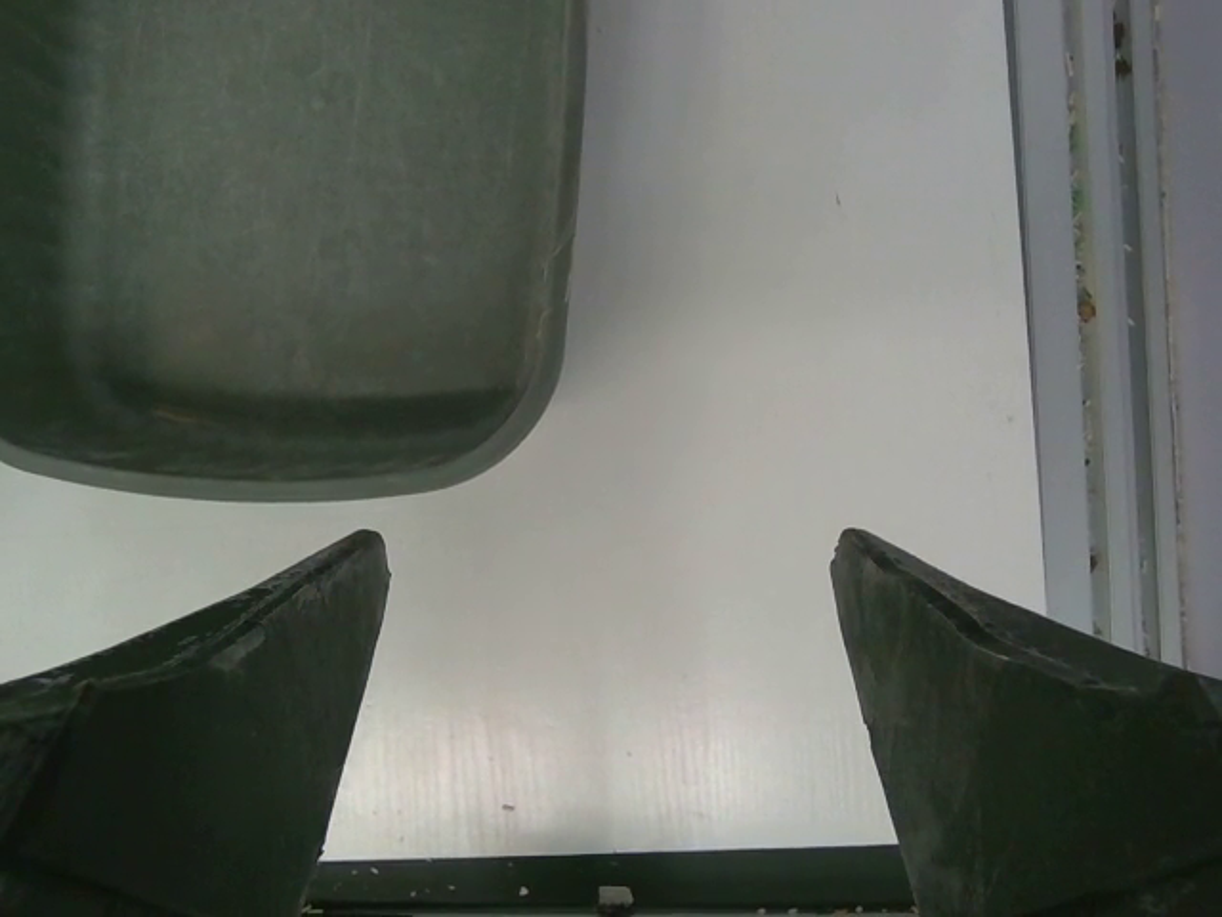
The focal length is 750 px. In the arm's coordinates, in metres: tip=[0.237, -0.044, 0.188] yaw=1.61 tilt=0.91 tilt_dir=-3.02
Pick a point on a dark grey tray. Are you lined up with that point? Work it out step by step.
Dark grey tray: pixel (287, 214)
Going straight down, the gripper lands at: (647, 499)
Offset right in the image ≈ -0.165 m
Offset up in the image ≈ 0.129 m
Image right, in the arm's axes = (cos(yaw), sin(yaw)) = (cos(1.61), sin(1.61)) = (-0.039, 0.999)
Image up, in the arm's axes = (-sin(yaw), cos(yaw)) = (-0.999, -0.039)
Move = offset right × image right + offset up × image up = -0.165 × (-0.039, 0.999) + 0.129 × (-0.999, -0.039) = (-0.122, -0.170) m
Goal = tip + move = (0.237, -0.044) + (-0.122, -0.170) = (0.115, -0.214) m
Distance to move = √((-0.122)² + (-0.170)²) = 0.209 m
Lined up (within 0.02 m)? 0.209 ≥ 0.02, so no
